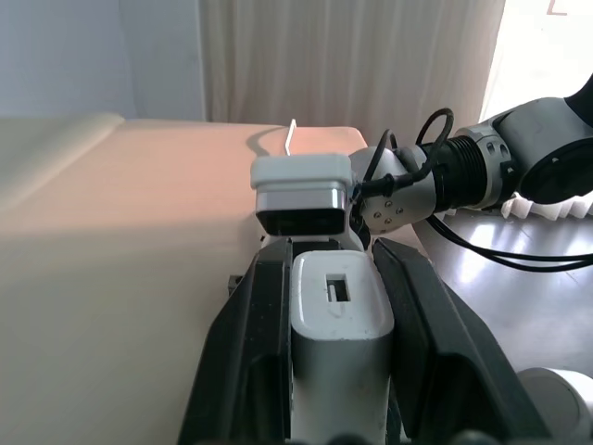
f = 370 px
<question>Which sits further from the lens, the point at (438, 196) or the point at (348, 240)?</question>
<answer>It would be the point at (438, 196).</answer>
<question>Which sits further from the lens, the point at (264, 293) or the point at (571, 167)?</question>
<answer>It would be the point at (571, 167).</answer>
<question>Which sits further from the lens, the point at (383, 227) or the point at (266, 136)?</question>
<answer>It would be the point at (266, 136).</answer>
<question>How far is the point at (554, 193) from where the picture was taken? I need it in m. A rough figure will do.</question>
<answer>0.27 m, roughly.</answer>
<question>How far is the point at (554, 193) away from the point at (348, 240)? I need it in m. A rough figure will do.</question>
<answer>0.18 m or so.</answer>
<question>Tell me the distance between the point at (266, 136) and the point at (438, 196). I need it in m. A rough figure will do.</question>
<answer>Around 0.38 m, point to point.</answer>
